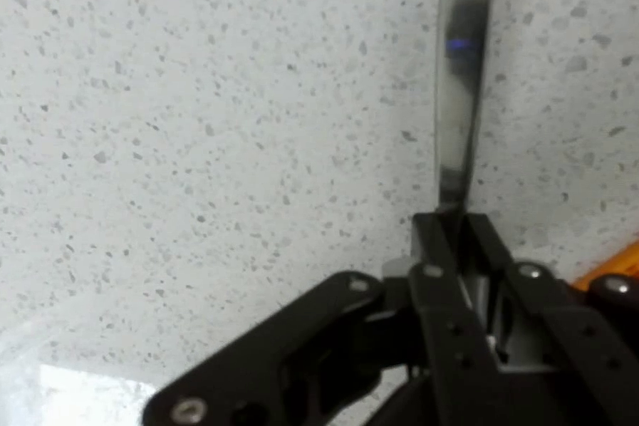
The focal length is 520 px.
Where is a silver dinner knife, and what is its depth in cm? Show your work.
Position in the image: (461, 73)
Edges: (436, 78), (482, 81)
Size in pixels = sqrt((482 - 436)^2 + (81 - 78)^2) = 46 px
Real size ≈ 1.3 cm
Depth = focal length * real size / size in pixels = 520 * 1.3 / 46 = 14.7 cm
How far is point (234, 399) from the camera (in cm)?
8.6
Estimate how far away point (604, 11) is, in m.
0.147
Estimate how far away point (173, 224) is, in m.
0.200
